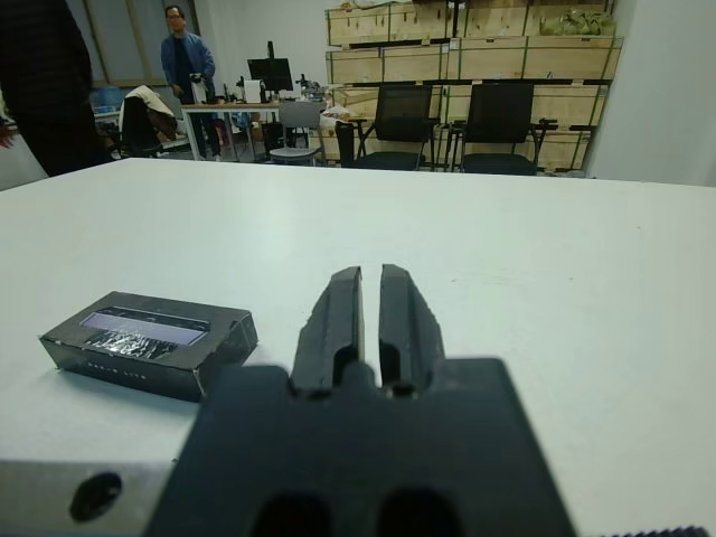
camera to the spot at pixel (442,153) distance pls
~2.654 m
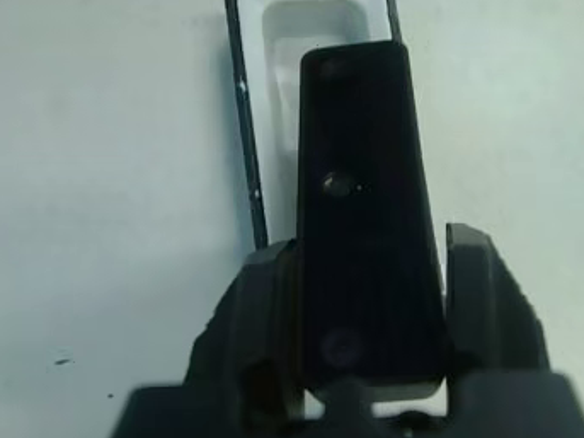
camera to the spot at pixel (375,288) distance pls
~0.094 m
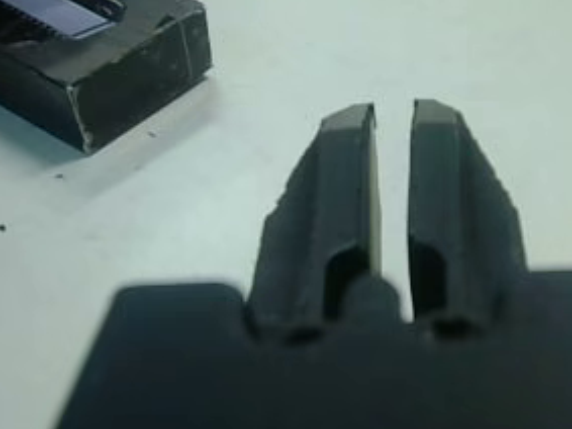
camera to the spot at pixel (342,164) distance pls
~0.093 m
